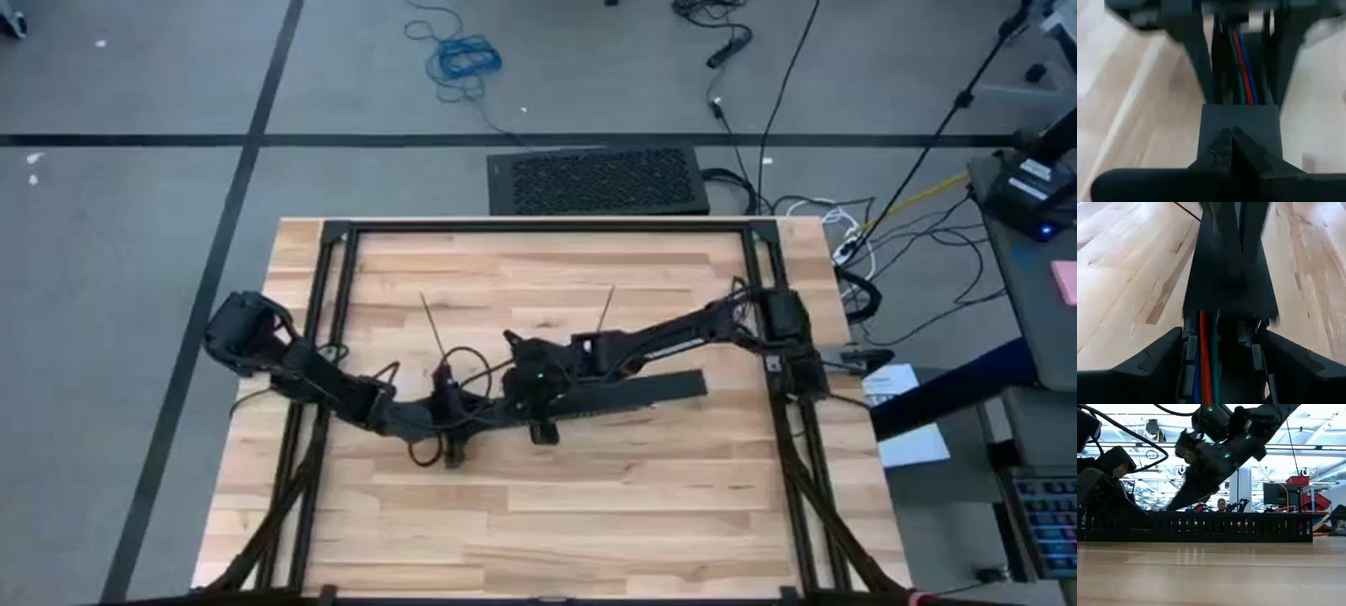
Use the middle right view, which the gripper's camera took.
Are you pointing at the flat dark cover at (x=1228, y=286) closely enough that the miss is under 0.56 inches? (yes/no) no
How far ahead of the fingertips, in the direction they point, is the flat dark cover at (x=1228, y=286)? 7 millimetres
